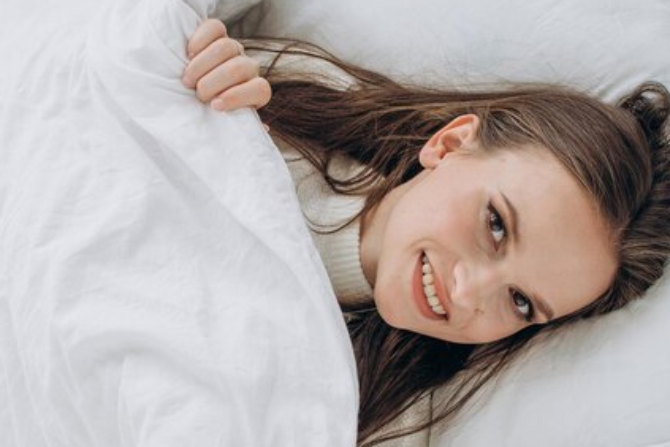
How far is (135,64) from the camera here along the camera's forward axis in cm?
92

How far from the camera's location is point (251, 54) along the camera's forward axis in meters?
1.09

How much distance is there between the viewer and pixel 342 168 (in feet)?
3.52

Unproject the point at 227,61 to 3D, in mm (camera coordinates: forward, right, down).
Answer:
(944, -108, -163)

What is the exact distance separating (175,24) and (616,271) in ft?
1.63

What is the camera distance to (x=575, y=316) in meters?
0.94

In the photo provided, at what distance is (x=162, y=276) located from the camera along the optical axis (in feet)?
2.83

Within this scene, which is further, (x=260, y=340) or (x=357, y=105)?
(x=357, y=105)

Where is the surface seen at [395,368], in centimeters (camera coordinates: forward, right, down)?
(100, 6, 16)

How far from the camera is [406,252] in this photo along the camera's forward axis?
889 mm

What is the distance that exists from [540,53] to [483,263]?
29 centimetres

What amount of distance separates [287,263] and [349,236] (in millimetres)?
156

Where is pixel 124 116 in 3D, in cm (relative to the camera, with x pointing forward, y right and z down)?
(94, -21, -11)

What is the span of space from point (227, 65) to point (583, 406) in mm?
476

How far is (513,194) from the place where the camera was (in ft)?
2.88

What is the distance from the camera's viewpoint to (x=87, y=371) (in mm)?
827

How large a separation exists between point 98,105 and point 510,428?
0.51 m

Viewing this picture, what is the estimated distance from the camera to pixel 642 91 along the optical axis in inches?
39.1

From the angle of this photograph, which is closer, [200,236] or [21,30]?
[200,236]

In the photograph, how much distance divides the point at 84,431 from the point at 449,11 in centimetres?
59
